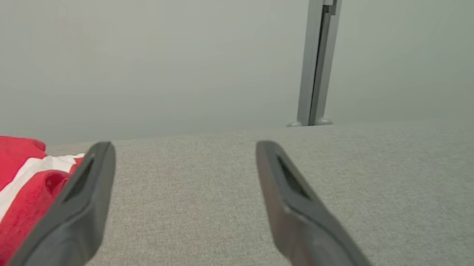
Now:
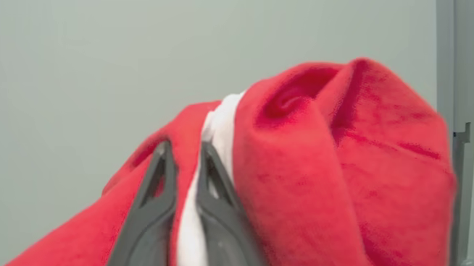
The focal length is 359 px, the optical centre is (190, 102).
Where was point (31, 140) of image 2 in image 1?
out of view
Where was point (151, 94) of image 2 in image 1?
out of view
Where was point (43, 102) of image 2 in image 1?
out of view
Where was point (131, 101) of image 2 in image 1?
out of view
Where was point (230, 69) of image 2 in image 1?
out of view
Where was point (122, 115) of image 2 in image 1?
out of view
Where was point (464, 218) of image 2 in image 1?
[328, 84]
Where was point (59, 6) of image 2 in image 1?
out of view
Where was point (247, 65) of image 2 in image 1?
out of view
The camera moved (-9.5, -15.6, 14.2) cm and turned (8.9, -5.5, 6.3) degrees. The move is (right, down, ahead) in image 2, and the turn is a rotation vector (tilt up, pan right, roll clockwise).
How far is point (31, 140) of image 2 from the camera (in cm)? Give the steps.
Same point in image 1: out of view, so can't triangulate
Estimated depth ≈ 51.0 cm
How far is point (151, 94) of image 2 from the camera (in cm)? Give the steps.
Same point in image 1: out of view, so can't triangulate
Estimated depth ≈ 50.5 cm
